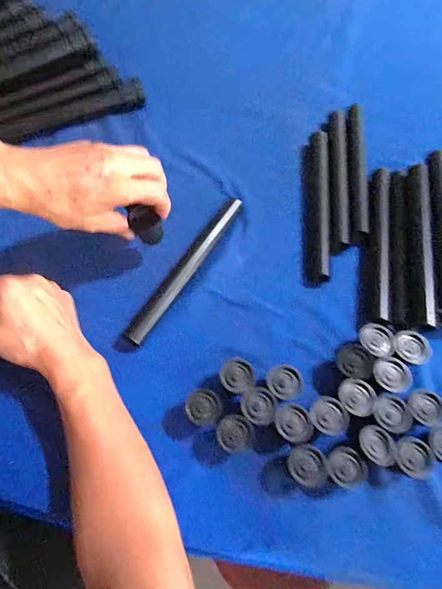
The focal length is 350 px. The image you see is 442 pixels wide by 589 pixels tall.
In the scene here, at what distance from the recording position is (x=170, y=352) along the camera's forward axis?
1.276 feet

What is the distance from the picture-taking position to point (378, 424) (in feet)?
1.113

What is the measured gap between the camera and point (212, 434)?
1.148 feet

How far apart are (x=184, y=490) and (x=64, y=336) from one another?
7.47 inches

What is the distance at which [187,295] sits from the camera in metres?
0.410

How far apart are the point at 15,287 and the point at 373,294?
0.381 m

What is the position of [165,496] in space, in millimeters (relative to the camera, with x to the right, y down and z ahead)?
(-49, 178, 296)

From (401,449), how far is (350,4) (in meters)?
0.716

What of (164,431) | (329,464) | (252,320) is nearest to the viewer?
(329,464)

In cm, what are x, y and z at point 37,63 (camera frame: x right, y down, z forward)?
(-26.1, -32.5, 52.5)

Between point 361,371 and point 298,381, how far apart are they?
0.219 ft

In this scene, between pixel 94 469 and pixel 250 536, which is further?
pixel 250 536

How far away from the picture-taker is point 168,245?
1.465ft

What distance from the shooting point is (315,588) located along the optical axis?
2.090 feet

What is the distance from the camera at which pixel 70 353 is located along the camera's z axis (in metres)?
0.332

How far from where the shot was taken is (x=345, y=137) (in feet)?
1.724

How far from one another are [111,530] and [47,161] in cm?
31.1

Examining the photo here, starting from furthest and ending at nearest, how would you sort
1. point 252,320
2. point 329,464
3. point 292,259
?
point 292,259 → point 252,320 → point 329,464

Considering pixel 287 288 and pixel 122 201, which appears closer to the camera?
pixel 122 201

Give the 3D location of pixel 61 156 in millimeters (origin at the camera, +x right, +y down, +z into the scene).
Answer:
(-140, -119, 317)

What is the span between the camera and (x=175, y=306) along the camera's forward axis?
1.323ft

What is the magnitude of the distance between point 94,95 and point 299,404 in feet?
1.658
